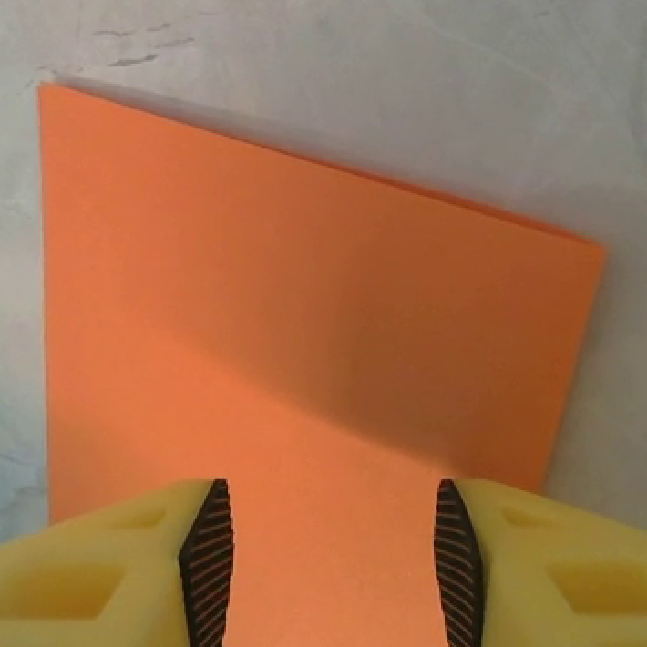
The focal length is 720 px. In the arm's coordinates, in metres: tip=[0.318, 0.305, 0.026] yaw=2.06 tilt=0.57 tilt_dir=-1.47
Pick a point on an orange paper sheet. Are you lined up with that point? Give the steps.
Orange paper sheet: pixel (312, 332)
Where the gripper would land: (385, 459)
Gap right in the picture ≈ -0.012 m
Gap up in the picture ≈ 0.018 m
Picture right, in the arm's axes = (cos(yaw), sin(yaw)) = (cos(2.06), sin(2.06)) = (-0.470, 0.883)
Picture up, in the arm's axes = (-sin(yaw), cos(yaw)) = (-0.883, -0.470)
Move = gap right × picture right + gap up × picture up = -0.012 × (-0.470, 0.883) + 0.018 × (-0.883, -0.470) = (-0.010, -0.019) m
Goal = tip + move = (0.318, 0.305) + (-0.010, -0.019) = (0.308, 0.286) m
Distance to move = √((-0.010)² + (-0.019)²) = 0.021 m
Lined up (within 0.02 m)? 0.021 ≥ 0.02, so no
